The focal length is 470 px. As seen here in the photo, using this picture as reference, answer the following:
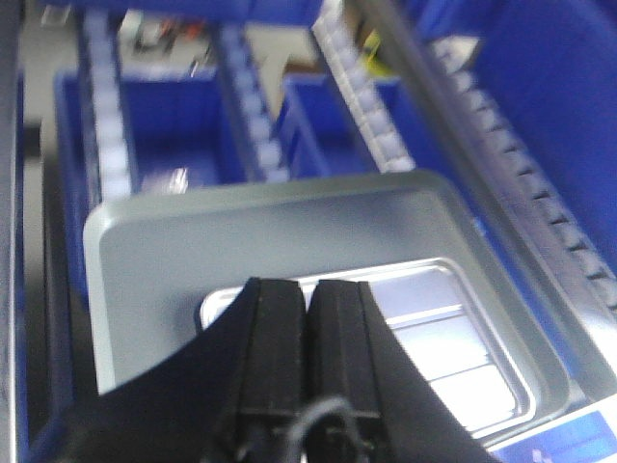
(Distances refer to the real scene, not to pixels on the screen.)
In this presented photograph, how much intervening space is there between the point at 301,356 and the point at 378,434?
0.070 feet

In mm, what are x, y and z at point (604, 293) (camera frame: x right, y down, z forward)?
(309, 84, 481)

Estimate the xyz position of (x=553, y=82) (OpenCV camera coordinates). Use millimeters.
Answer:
(311, -154, 581)

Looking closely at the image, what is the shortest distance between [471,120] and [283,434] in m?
0.58

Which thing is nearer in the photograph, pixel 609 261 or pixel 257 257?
pixel 257 257

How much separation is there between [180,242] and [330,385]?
0.32m

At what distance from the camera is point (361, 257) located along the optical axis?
424mm

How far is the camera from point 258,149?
50.5cm

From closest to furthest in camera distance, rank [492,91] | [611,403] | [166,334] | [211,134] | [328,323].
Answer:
[328,323], [166,334], [611,403], [492,91], [211,134]

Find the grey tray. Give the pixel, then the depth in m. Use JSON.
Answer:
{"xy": [155, 271], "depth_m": 0.355}

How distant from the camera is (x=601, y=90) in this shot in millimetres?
525

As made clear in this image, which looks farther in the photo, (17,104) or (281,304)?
(17,104)

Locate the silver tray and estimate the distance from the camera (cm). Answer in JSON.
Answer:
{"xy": [453, 338], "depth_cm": 40.0}

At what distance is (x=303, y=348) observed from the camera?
0.09m

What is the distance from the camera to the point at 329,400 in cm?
7.4

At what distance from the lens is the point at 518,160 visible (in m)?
0.57

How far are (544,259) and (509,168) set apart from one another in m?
0.12

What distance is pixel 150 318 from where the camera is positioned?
0.33 m

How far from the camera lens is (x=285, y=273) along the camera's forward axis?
1.285 feet
